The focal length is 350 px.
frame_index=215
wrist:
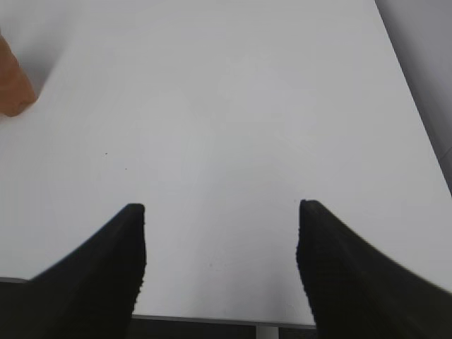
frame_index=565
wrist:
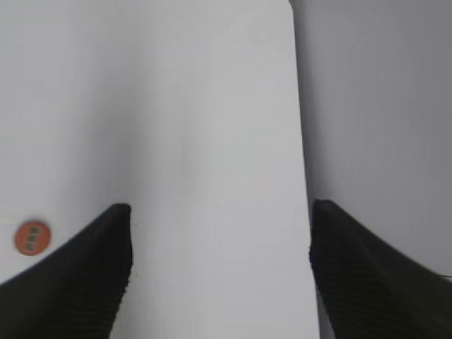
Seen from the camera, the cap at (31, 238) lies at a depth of 30.3 centimetres.
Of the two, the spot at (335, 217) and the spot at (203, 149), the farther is the spot at (203, 149).
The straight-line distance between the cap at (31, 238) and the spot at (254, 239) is 21.6 centimetres.
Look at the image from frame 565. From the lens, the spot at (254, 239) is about 38.4 centimetres away.
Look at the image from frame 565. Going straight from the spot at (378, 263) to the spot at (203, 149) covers 30.4 centimetres.
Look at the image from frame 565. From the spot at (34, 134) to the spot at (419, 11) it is 42.8 centimetres.
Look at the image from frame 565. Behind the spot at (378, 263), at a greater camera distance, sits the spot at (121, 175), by 26.0 centimetres.
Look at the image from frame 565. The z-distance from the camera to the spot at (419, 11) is 39.9 centimetres.
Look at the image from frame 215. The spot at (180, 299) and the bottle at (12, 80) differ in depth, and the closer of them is the spot at (180, 299).
